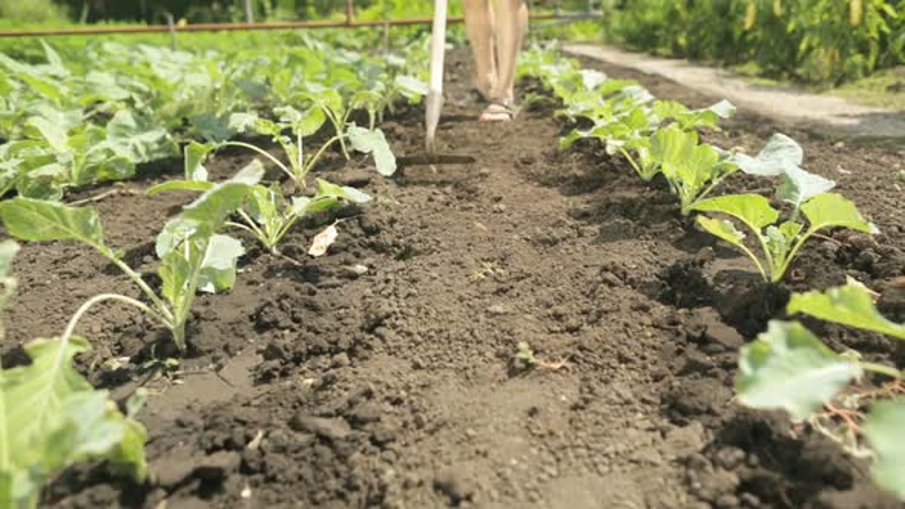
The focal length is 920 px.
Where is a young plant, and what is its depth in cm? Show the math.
Pixel: (272, 206)
Edge pixels: (148, 192), (367, 201)
Apparent span = sqrt((367 - 148)**2 + (201 - 192)**2) = 219 px
Real span ~ 42.6 cm
Distance from the camera = focal length * real span / apparent span = 920 * 42.6 / 219 = 179.0 cm
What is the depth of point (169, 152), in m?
2.519
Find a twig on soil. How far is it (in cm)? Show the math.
Pixel: (103, 197)
Edge pixels: (69, 204), (137, 192)
Apparent span = sqrt((137 - 69)**2 + (204 - 192)**2) = 69 px
Real span ~ 17.1 cm
Distance from the camera = focal length * real span / apparent span = 920 * 17.1 / 69 = 228.0 cm
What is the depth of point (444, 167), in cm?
236.8
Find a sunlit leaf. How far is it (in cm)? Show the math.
Pixel: (790, 371)
Edge pixels: (740, 370), (859, 373)
Apparent span = sqrt((859 - 740)**2 + (373 - 370)**2) = 119 px
Real span ~ 13.3 cm
Distance from the camera = focal length * real span / apparent span = 920 * 13.3 / 119 = 102.8 cm
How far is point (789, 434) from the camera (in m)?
1.166
